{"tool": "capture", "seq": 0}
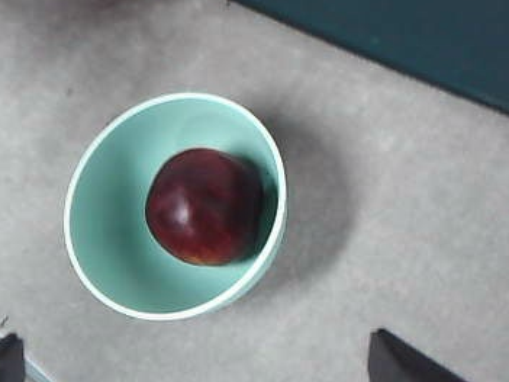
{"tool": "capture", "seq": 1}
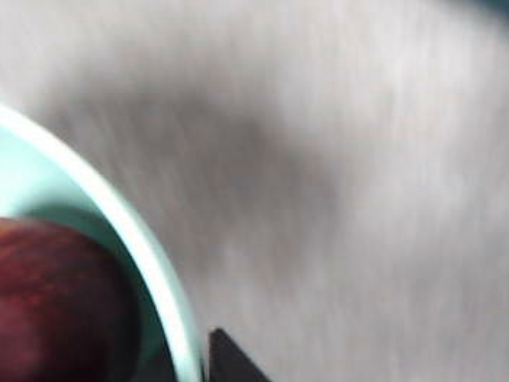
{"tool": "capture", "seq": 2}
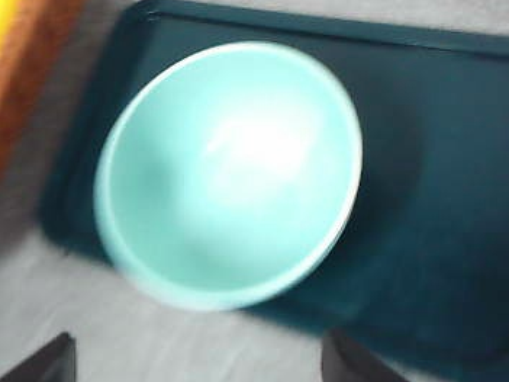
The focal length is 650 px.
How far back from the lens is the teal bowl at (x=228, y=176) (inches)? 13.6
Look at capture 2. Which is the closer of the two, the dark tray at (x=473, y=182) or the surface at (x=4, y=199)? dark tray at (x=473, y=182)
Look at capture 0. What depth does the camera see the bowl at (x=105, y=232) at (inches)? 13.7
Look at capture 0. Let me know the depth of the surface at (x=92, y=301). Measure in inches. 15.0
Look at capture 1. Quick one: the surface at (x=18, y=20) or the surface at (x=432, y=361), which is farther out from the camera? surface at (x=18, y=20)
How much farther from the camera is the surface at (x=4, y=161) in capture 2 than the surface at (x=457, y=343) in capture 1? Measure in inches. 9.1
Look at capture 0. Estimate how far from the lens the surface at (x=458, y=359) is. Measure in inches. 12.5
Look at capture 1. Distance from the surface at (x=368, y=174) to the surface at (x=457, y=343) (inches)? 1.7
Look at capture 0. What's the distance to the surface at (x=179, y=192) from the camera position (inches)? 12.6
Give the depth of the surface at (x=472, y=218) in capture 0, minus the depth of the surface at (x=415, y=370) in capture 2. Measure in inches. 1.8
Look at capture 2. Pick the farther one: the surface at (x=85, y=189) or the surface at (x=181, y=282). surface at (x=85, y=189)
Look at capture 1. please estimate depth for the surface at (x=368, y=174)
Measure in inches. 6.3
